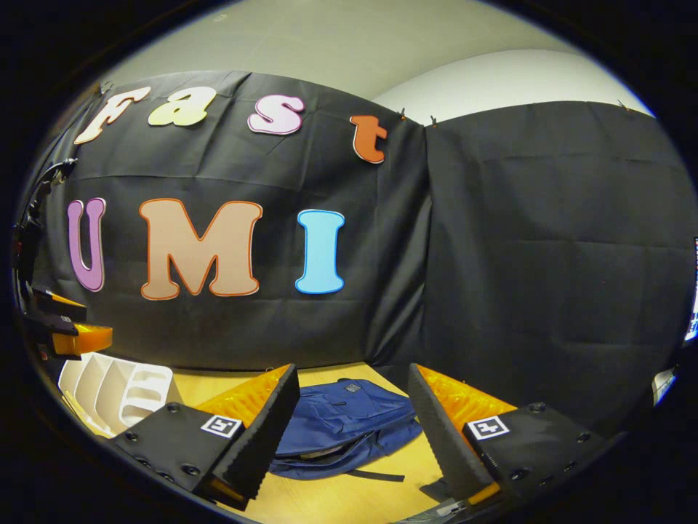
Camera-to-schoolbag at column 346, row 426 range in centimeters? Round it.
The schoolbag at column 346, row 426 is at a depth of 37 centimetres.
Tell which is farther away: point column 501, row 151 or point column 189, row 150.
Out of point column 501, row 151 and point column 189, row 150, the one further from the camera is point column 501, row 151.
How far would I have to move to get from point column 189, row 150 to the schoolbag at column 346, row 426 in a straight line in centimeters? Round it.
The actual distance between point column 189, row 150 and the schoolbag at column 346, row 426 is close to 91 centimetres.
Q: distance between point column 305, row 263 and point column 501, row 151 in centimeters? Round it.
From point column 305, row 263 to point column 501, row 151 it is 94 centimetres.
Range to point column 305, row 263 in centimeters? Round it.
The photo places point column 305, row 263 at a depth of 72 centimetres.
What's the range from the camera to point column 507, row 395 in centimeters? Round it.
As far as I can tell, point column 507, row 395 is 61 centimetres from the camera.
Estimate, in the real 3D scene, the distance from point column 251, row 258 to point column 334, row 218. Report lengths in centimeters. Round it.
The 3D distance between point column 251, row 258 and point column 334, row 218 comes to 31 centimetres.
